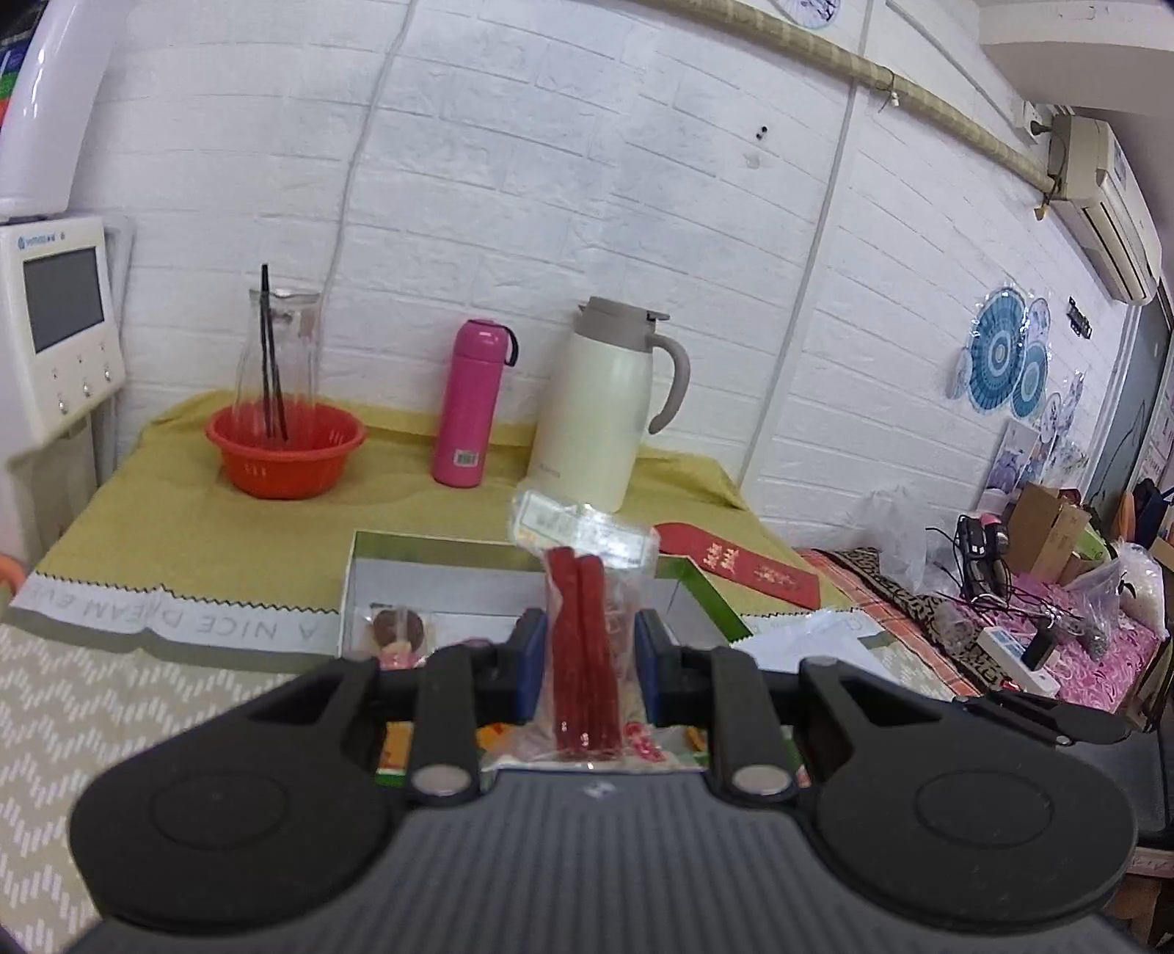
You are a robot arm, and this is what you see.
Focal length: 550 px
Does the box at pixel (x=1045, y=525) come before or after the image centre in a left-to-right scan? after
Is the left half of the image free of the red bowl at pixel (x=271, y=475)? no
